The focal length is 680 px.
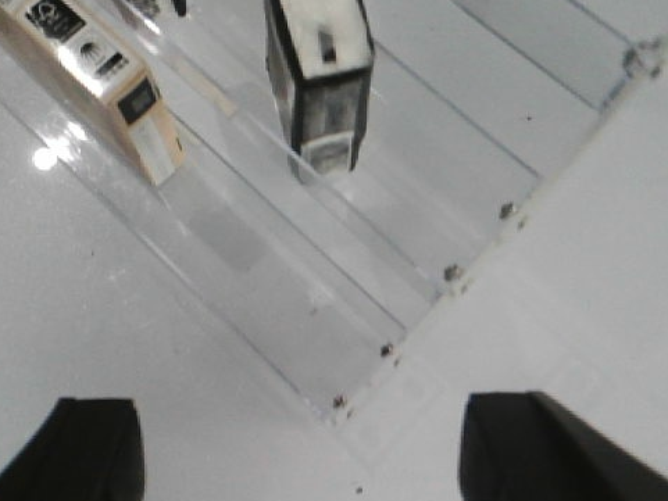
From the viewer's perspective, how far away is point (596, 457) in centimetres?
9.1

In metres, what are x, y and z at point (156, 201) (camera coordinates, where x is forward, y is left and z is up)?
(0.340, 0.090, 0.025)

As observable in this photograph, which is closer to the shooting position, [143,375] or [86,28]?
[86,28]

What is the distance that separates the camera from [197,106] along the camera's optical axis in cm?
35.6

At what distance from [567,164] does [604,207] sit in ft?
0.091

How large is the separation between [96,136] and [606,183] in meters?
0.258

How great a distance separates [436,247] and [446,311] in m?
0.032

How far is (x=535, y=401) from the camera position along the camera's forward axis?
10.8 cm

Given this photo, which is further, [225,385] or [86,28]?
[225,385]

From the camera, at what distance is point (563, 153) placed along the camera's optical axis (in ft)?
1.172

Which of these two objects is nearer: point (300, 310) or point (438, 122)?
point (300, 310)

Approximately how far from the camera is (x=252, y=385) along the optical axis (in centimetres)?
31.7

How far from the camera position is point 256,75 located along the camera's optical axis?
36.3 centimetres

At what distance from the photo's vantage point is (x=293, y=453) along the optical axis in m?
0.309

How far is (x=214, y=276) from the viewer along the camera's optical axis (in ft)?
1.086

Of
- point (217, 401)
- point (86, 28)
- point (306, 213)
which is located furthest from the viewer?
point (306, 213)

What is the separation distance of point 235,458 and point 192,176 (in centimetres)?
14.0

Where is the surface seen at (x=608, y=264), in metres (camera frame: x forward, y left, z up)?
(0.341, -0.132, -0.007)

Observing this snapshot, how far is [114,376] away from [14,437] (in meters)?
0.052

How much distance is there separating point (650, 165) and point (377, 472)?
0.204 metres

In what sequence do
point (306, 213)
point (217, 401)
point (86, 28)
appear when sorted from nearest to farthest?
point (86, 28), point (217, 401), point (306, 213)

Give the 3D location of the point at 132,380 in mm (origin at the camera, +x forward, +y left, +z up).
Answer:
(315, 94, -61)

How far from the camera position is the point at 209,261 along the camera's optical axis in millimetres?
333
